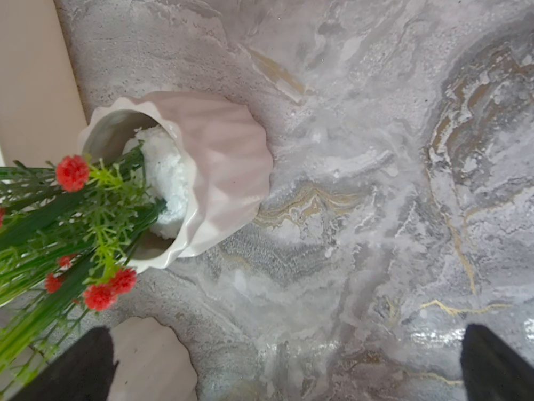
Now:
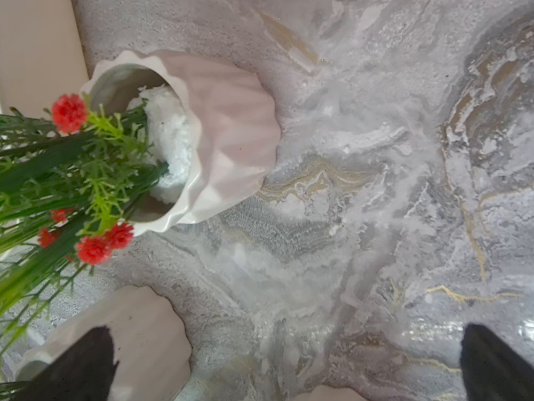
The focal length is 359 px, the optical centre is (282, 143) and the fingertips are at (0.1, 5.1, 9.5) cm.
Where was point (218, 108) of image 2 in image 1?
[211, 146]
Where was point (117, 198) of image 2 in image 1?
[119, 242]
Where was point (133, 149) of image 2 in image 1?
[132, 195]
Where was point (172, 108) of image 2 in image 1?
[167, 148]
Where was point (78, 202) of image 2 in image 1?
[82, 248]
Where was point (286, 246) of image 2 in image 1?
[284, 270]
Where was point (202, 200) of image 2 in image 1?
[201, 234]
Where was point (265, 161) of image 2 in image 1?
[260, 190]
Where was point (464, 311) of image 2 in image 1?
[458, 324]
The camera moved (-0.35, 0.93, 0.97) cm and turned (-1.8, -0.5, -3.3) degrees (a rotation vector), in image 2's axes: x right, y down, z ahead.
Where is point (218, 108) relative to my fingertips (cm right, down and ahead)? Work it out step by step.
Match in image 1: (211, 146)
Lens distortion: small, but non-square pixels can throw off triangulation
Depth by eye ≈ 17.6 cm
Right of the camera = (x − centre x) × depth ÷ focal length = (218 − 282) × 17.6 ÷ 359 = -3.1 cm
Down from the camera = (y − centre y) × depth ÷ focal length = (108 − 143) × 17.6 ÷ 359 = -1.7 cm
Offset = (right, down, depth) − fingertips = (-3.1, -1.7, 17.6) − (0.1, 5.1, 9.5) = (-3.2, -6.8, 8.1) cm
If I closed now, would that point be between the fingertips? no
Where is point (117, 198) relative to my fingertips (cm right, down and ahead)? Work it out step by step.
Match in image 1: (119, 242)
Lens distortion: small, but non-square pixels can throw off triangulation
Depth by eye ≈ 14.1 cm
Right of the camera ≈ -6.5 cm
Down from the camera ≈ 2.0 cm
Offset = (right, down, depth) − fingertips = (-6.5, 2.0, 14.1) − (0.1, 5.1, 9.5) = (-6.6, -3.1, 4.6) cm
If I closed now, would that point be between the fingertips? no
